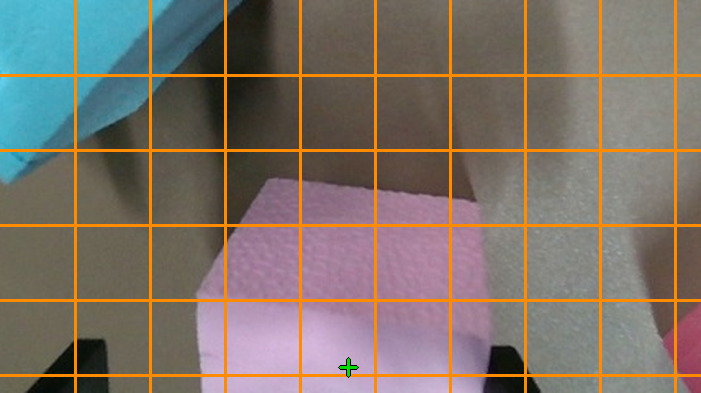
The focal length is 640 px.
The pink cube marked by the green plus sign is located 4.2 centimeters from the end effector's fingertips.
